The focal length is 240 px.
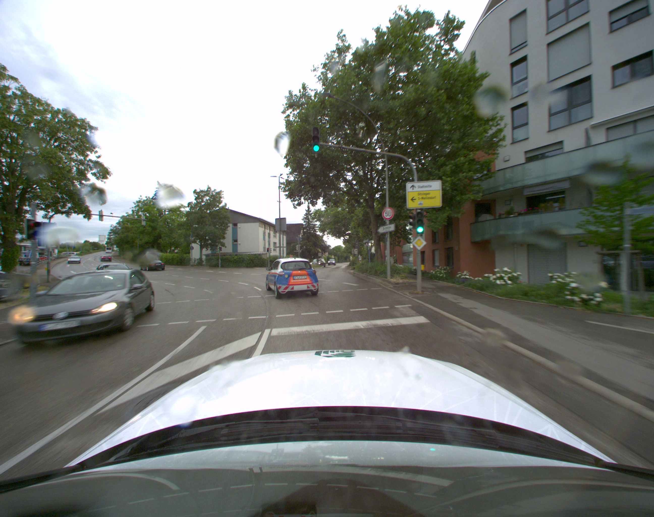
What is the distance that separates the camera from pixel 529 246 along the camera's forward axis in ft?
50.1

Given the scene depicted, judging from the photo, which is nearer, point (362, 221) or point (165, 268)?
point (362, 221)

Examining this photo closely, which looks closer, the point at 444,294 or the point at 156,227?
the point at 444,294

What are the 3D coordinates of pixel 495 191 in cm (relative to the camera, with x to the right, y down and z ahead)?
(999, -393, 1486)

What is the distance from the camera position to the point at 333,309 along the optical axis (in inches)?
275

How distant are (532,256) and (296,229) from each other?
59.4 meters

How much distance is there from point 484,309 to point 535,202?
13.3 metres

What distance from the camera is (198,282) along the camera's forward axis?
16749mm

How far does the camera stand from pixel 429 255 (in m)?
23.6

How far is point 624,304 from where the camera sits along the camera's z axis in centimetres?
601

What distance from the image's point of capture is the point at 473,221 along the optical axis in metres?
16.6

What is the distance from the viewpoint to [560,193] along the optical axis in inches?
566

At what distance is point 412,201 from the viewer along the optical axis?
946 cm

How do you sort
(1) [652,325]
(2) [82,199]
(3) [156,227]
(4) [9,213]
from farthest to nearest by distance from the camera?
1. (3) [156,227]
2. (2) [82,199]
3. (4) [9,213]
4. (1) [652,325]

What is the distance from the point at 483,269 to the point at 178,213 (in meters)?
65.9

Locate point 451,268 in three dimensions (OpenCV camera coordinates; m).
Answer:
(9.01, 0.83, 18.41)

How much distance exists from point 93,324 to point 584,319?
35.0ft

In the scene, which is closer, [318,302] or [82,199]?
[318,302]

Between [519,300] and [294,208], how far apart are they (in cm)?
1314

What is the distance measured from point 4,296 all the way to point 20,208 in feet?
52.2

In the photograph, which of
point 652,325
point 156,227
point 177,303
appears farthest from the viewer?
point 156,227

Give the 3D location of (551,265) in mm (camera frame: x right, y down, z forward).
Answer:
(13045, 497, 14525)

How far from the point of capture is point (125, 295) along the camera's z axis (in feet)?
20.0
